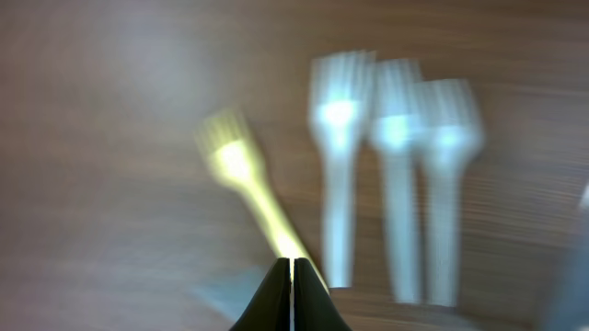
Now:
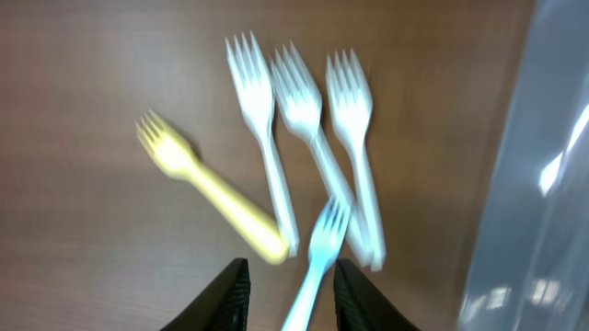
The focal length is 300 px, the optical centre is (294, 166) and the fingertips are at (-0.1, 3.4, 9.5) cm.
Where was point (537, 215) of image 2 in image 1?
out of view
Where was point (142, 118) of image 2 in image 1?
[217, 122]
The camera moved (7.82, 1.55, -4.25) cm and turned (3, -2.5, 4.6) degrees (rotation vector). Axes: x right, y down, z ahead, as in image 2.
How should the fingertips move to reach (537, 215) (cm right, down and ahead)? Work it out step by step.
Same point in image 1: out of view, so can't triangulate
Estimated depth ≈ 23.8 cm
Right of the camera ≈ 19.6 cm
Down from the camera ≈ 4.0 cm
From the fingertips = (right, down, depth) − fingertips = (19.6, 4.0, 23.8) − (-0.1, 3.4, 9.5) = (19.7, 0.6, 14.3) cm
If I closed now, would that point be between the fingertips? no
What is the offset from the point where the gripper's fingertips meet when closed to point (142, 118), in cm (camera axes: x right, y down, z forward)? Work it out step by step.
Same point in image 1: (217, 122)
Lens distortion: small
Corrected for the turn = (217, 122) rotated by (-3, 2.5, -4.6) degrees = (229, 144)
Disparity in x = 229 − 142 = 87 px
Pixels from centre = 229 − 294 = -65 px
Depth = (focal length × move right − pixels from centre × move ahead) / disparity = (300 × 7.82 − (-65) × (-4.25)) / 87 = (2346 − 276.25) / 87 = 2069.75 / 87 = 23.8 cm
Right of the camera ≈ -12.2 cm
Down from the camera ≈ -3.9 cm
From the fingertips = (right, down, depth) − fingertips = (-12.2, -3.9, 23.8) − (-0.1, 3.4, 9.5) = (-12.1, -7.3, 14.3) cm
If I closed now, would that point be between the fingertips? no
